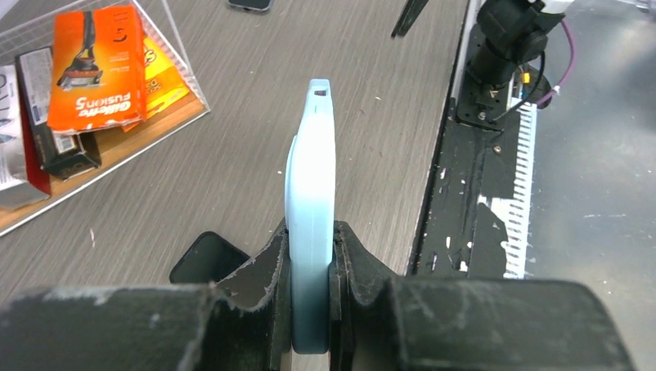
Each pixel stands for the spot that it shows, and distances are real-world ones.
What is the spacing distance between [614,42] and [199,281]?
74.5 centimetres

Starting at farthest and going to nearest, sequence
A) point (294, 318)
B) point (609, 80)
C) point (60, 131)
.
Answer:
point (609, 80), point (60, 131), point (294, 318)

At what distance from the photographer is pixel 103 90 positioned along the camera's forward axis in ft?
1.361

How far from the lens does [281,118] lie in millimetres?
503

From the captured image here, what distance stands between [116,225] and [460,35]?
59.0 cm

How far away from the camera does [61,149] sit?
405mm

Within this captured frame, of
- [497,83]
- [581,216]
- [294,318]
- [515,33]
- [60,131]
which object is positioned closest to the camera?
[294,318]

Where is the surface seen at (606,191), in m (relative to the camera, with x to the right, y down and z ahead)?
(0.380, 0.008, 0.483)

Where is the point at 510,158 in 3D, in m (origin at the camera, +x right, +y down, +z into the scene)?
(0.255, -0.037, 0.494)

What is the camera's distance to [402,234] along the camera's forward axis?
44.7cm

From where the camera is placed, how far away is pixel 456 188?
475 millimetres

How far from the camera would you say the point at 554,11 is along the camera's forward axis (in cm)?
40.3

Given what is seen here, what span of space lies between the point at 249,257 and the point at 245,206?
0.219 feet

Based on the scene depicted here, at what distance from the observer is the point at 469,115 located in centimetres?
51.1

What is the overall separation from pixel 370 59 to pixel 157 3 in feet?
1.206

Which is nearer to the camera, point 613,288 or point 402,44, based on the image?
point 613,288

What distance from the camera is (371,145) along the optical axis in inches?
19.46

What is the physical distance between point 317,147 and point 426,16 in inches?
23.56

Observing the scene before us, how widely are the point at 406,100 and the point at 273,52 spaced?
21.9cm

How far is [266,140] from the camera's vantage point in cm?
48.8

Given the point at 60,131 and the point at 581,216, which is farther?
the point at 581,216

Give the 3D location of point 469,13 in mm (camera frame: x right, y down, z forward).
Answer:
(245, -297, 606)

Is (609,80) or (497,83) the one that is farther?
(609,80)
